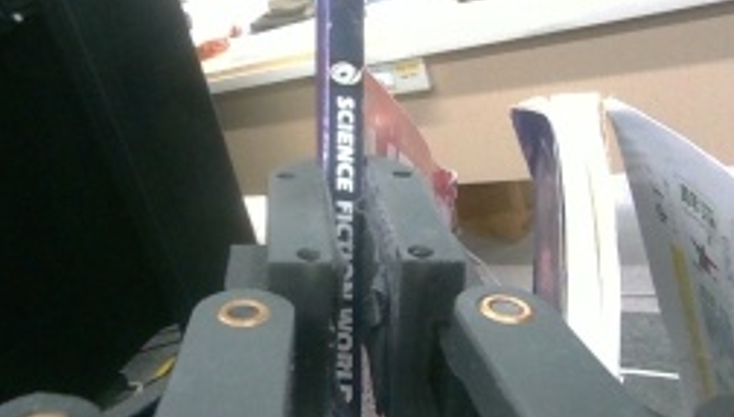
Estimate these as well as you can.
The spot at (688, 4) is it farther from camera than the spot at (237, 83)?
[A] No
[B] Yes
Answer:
A
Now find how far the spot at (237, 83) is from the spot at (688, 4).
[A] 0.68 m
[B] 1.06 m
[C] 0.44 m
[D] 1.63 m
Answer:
B
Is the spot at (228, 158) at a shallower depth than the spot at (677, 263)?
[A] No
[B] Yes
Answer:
A
